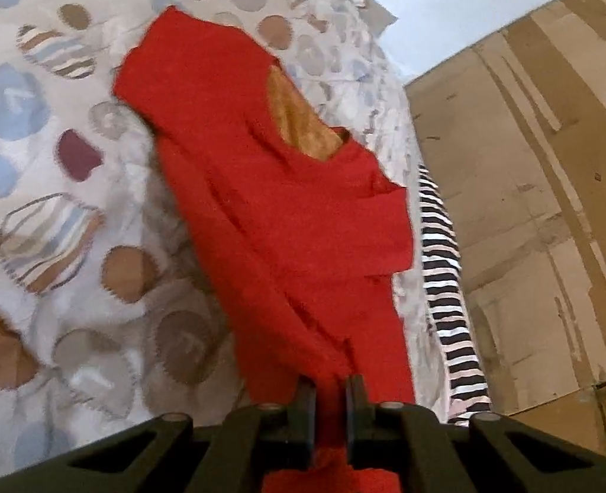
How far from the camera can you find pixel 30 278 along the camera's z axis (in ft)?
0.79

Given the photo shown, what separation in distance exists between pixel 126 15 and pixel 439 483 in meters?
0.49

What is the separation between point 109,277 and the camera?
11.55 inches

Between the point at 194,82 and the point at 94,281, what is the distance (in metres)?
0.22

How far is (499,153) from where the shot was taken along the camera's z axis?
1.20 metres

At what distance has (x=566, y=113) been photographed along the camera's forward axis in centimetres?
108.7

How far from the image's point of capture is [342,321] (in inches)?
16.89

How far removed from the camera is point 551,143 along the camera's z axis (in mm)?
1087

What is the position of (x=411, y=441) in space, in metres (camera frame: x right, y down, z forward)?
(0.022, 0.040, 0.083)

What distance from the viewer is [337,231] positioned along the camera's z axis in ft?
1.61

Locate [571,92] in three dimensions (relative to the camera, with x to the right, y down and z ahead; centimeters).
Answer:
(80.0, -48.6, 109.5)

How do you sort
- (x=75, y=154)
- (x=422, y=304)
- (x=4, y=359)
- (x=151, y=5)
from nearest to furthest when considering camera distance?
(x=4, y=359) → (x=75, y=154) → (x=151, y=5) → (x=422, y=304)

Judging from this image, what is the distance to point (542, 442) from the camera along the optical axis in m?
0.08

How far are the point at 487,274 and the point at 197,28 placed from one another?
923 mm

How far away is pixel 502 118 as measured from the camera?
1247 mm

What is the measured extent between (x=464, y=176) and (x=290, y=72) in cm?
84.6

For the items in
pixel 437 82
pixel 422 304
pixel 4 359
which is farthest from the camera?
pixel 437 82

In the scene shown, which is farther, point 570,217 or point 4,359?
point 570,217

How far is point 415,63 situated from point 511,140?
0.59 meters

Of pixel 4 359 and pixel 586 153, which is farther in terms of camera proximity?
pixel 586 153

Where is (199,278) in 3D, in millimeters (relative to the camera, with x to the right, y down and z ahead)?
(-86, 26, 357)

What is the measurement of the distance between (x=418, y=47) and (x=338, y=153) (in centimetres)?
118.0

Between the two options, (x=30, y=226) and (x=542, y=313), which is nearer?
(x=30, y=226)
